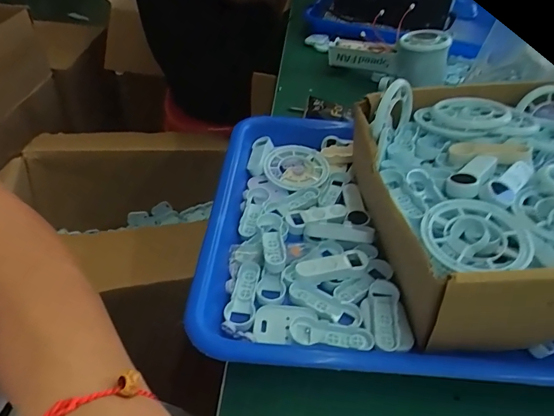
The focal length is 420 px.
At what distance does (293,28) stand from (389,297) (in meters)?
0.475

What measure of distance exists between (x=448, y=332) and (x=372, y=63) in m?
0.360

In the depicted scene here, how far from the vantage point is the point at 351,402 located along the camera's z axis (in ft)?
0.758

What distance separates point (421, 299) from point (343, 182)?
0.502ft

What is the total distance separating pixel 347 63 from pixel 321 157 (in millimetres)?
208

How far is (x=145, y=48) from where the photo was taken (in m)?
1.152

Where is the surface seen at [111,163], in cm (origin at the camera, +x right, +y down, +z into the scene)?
(-32.6, -8.7, 83.4)

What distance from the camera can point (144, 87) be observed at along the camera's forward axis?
1229 mm

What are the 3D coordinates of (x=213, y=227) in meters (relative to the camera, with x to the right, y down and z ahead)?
(-0.046, 0.014, 0.306)

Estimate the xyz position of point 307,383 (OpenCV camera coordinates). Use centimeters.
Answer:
(1.6, 9.5, 22.8)

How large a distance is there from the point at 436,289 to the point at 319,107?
0.252 m

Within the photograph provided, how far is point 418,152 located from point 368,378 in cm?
16.2

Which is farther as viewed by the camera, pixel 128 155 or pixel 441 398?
pixel 128 155

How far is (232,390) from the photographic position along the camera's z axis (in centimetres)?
23.7

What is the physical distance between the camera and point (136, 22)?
1.132 m

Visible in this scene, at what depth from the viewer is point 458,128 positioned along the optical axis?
0.297 metres

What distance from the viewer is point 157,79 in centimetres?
118.5

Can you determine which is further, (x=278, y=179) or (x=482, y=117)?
(x=278, y=179)

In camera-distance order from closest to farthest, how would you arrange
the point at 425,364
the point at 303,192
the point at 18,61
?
the point at 425,364 < the point at 303,192 < the point at 18,61

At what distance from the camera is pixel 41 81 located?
1.188 metres

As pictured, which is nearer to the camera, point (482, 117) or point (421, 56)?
point (482, 117)

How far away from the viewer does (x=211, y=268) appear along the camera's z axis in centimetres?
28.2

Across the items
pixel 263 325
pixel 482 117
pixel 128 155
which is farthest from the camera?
pixel 128 155
